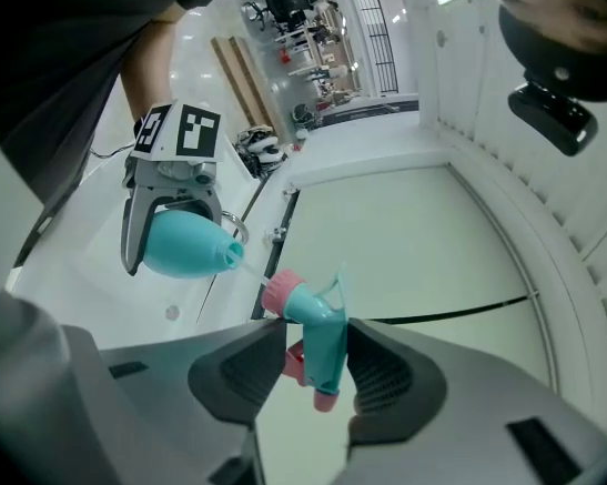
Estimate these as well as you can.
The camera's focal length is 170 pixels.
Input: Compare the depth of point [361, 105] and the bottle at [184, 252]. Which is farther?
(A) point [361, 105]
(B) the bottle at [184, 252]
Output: A
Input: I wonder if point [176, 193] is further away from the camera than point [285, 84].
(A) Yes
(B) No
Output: B
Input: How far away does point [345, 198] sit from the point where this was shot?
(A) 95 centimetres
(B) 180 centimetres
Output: B
